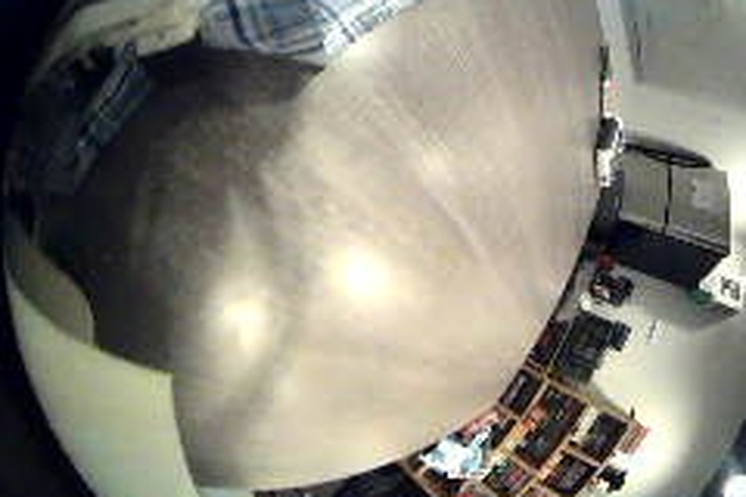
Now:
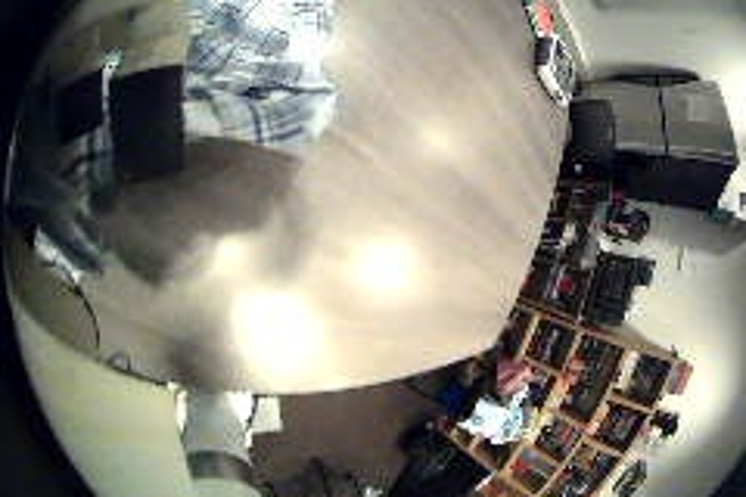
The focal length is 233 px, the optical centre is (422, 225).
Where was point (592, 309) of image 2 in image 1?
[562, 362]
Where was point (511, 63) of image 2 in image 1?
[585, 146]
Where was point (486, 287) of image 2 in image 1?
[508, 362]
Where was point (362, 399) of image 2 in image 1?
hidden
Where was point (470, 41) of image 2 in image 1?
[570, 122]
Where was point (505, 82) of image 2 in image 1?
[578, 166]
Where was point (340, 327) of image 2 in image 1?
[394, 424]
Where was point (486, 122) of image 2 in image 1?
[559, 210]
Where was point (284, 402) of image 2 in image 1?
hidden
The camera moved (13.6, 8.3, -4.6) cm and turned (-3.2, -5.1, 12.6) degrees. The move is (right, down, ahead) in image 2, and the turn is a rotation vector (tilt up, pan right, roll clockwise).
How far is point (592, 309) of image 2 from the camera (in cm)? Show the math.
Same point in image 1: (562, 362)
Lens distortion: too large to triangulate
Depth ≈ 163.9 cm
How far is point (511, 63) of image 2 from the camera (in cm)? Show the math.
Same point in image 1: (585, 146)
Lens distortion: too large to triangulate
Depth ≈ 40.9 cm
